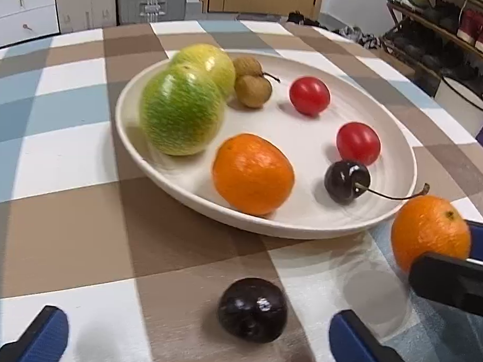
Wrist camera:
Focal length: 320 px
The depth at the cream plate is 0.203 meters.
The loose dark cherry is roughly 0.027 meters across.
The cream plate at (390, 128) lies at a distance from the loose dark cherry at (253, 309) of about 0.182 meters.
